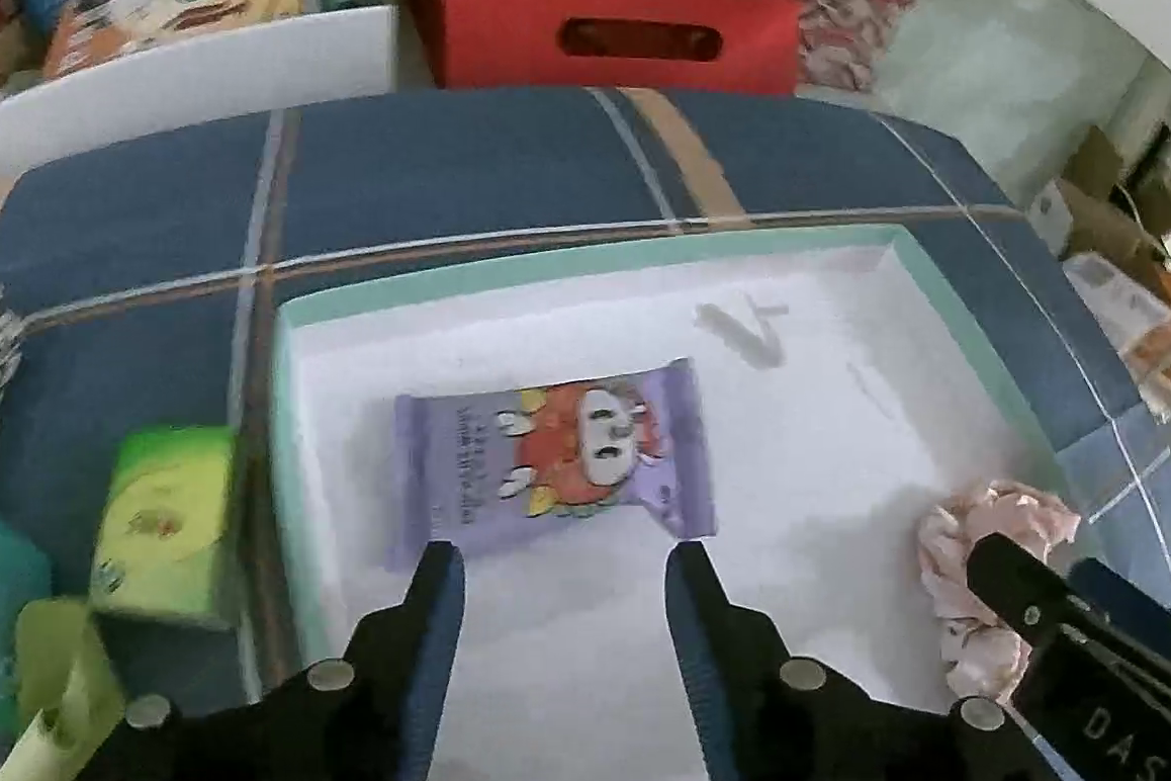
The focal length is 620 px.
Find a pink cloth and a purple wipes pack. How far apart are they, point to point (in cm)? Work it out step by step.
Pink cloth: at (986, 657), depth ≈ 16.9 cm
Purple wipes pack: at (498, 469), depth ≈ 18.5 cm
Offset across the image ≈ 18.5 cm
Depth offset = 18.5 − 16.9 = 1.6 cm
Total distance = √(offset across the image² + depth offset²) = √(18.5² + 1.6²) = 18.6 cm
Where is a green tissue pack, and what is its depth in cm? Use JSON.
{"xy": [166, 519], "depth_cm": 16.1}
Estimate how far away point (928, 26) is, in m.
0.767
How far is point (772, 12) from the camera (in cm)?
45.8
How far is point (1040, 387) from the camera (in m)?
0.267
